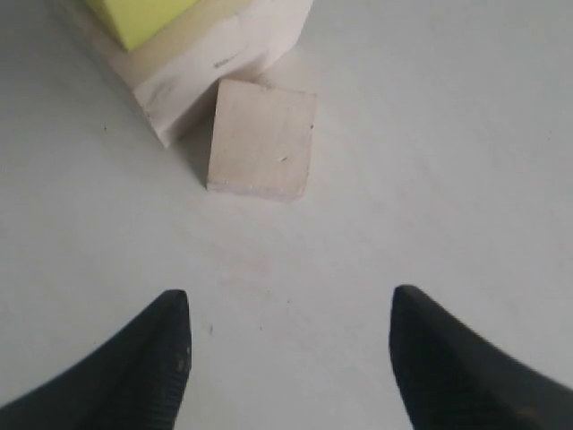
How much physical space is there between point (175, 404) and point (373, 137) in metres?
0.153

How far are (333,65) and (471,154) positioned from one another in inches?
3.25

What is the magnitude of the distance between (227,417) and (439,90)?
7.28 inches

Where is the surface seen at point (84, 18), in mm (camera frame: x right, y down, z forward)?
(-55, -49, 122)

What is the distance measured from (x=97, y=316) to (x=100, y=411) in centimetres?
13.8

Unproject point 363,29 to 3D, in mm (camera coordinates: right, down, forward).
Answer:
(39, -84, 221)

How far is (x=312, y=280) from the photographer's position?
207 mm

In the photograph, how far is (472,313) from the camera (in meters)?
0.217

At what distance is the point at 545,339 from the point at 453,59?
14.7 cm

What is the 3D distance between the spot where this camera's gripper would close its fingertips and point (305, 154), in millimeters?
72

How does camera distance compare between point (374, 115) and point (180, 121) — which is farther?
point (374, 115)

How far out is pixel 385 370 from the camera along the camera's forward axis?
20.8cm

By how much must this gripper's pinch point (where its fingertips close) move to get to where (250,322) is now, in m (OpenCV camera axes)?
(-0.017, 0.023, 0.081)

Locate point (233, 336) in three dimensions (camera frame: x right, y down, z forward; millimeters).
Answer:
(-23, 62, 200)

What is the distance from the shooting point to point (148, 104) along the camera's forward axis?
141 millimetres

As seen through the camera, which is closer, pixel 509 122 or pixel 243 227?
pixel 243 227

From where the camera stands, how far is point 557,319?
0.223 metres

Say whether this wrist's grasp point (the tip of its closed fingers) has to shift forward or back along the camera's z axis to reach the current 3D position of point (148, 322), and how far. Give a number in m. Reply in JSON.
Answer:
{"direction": "back", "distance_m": 0.023}

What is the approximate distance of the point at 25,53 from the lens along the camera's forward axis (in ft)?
0.646

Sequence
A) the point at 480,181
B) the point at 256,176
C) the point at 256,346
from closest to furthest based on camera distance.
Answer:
the point at 256,176 < the point at 256,346 < the point at 480,181

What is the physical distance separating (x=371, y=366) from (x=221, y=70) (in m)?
0.148

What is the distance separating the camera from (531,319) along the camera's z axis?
0.725 ft

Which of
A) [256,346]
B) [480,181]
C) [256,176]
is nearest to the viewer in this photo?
[256,176]

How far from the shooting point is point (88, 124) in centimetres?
19.8

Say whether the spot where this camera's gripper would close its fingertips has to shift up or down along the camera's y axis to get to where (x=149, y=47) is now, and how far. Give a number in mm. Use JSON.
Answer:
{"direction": "up", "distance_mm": 76}

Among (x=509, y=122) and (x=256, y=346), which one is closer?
(x=256, y=346)

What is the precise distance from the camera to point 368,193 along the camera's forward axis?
21.4 centimetres
